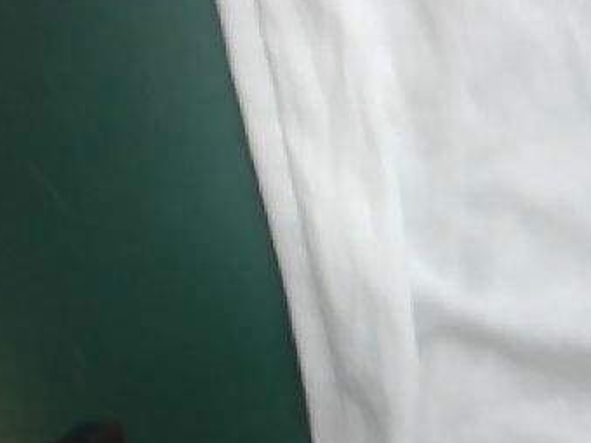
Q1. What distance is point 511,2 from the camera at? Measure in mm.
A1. 229 mm, roughly.

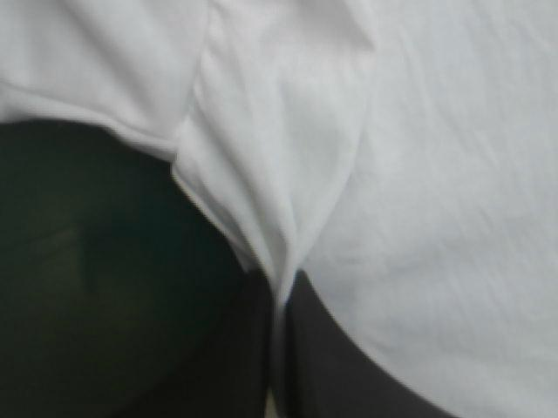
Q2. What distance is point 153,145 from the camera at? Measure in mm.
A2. 122 mm, roughly.

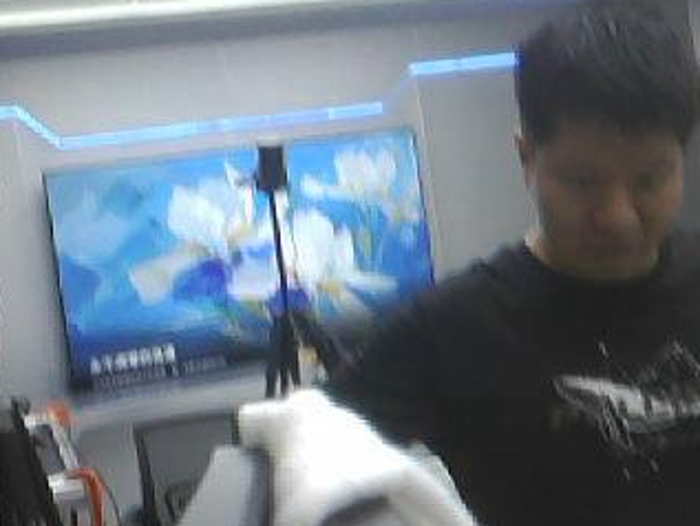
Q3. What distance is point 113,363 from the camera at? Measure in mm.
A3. 4181 mm, roughly.

